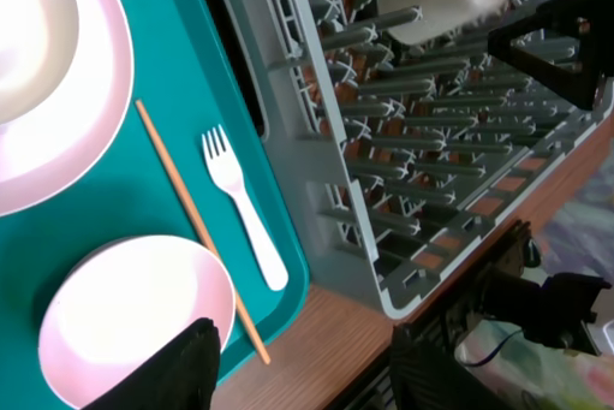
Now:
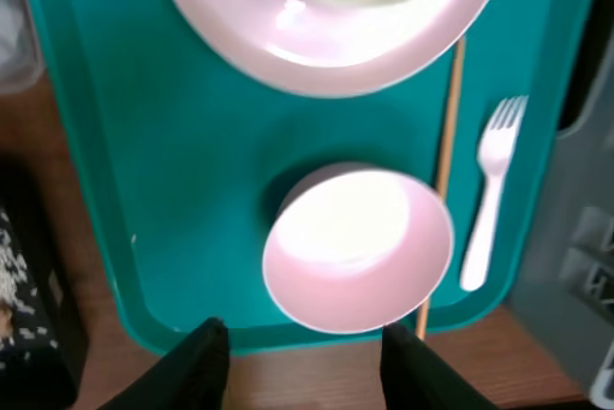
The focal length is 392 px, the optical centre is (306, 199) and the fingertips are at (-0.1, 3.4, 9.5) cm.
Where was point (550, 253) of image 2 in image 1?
[311, 227]
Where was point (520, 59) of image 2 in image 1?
[199, 96]
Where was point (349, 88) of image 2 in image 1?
[57, 185]
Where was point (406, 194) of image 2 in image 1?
[167, 246]
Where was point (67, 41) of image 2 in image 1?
out of view
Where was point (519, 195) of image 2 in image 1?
[267, 194]
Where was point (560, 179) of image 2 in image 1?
[283, 171]
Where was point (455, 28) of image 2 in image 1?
[120, 97]
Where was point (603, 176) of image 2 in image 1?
[301, 156]
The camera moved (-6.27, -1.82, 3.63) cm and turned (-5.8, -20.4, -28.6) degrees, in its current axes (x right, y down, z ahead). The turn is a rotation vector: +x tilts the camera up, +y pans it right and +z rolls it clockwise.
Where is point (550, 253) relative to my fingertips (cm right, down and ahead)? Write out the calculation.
Match in image 1: (311, 227)
Lens distortion: small
With the camera's turn undone = (311, 227) rotated by (5.8, 20.4, 28.6) degrees = (446, 224)
Shift in x = 446 - 550 = -104 px
Pixels from centre = 446 - 306 = 140 px
Depth = (focal length * move right - pixels from centre * move ahead) / shift = (392 * (-6.27) - 140 * 3.63) / (-104) = (-2457.84 - 508.2) / (-104) = -2966.04 / (-104) = 28.5 cm
Right of the camera ~ 18.0 cm
Down from the camera ~ 3.9 cm
From the fingertips = (right, down, depth) - fingertips = (18.0, 3.9, 28.5) - (-0.1, 3.4, 9.5) = (18.1, 0.5, 19.0) cm
Between the fingers? no
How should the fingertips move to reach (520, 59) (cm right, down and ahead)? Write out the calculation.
Match in image 1: (199, 96)
Lens distortion: small
With the camera's turn undone = (199, 96) rotated by (5.8, 20.4, 28.6) degrees = (408, 49)
Shift in x = 408 - 520 = -112 px
Pixels from centre = 408 - 306 = 102 px
Depth = (focal length * move right - pixels from centre * move ahead) / shift = (392 * (-6.27) - 102 * 3.63) / (-112) = (-2457.84 - 370.26) / (-112) = -2828.1 / (-112) = 25.3 cm
Right of the camera ~ 14.0 cm
Down from the camera ~ -9.2 cm
From the fingertips = (right, down, depth) - fingertips = (14.0, -9.2, 25.3) - (-0.1, 3.4, 9.5) = (14.1, -12.6, 15.8) cm
Between the fingers? no
